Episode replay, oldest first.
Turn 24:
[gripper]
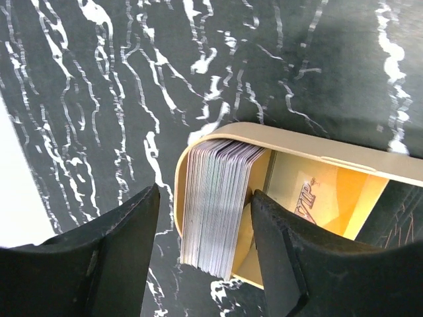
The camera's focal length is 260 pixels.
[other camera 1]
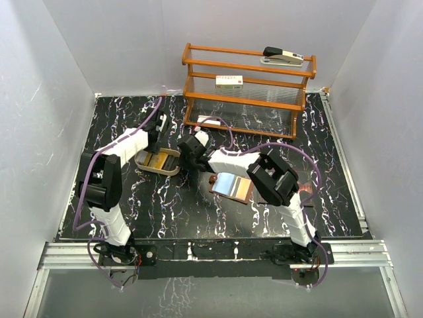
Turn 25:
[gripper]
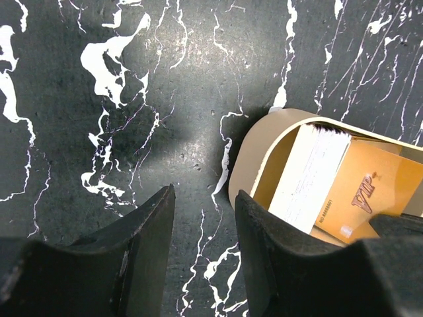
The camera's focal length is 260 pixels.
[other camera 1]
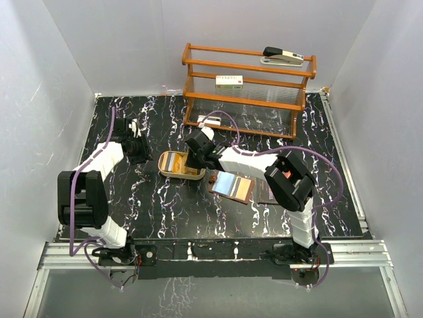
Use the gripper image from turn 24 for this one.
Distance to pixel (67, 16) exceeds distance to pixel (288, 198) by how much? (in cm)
About 4.6 centimeters
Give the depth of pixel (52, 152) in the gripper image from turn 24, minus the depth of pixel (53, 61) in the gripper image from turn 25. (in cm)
14.8 centimeters
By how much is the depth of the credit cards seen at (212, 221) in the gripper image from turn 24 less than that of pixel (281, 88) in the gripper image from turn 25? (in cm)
5.3 centimeters
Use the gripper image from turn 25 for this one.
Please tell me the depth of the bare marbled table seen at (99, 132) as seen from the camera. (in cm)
About 17.0 centimeters
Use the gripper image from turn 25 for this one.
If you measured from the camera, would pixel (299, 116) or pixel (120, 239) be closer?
Pixel (120, 239)
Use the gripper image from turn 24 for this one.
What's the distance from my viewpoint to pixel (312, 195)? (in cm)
About 16.5 centimeters
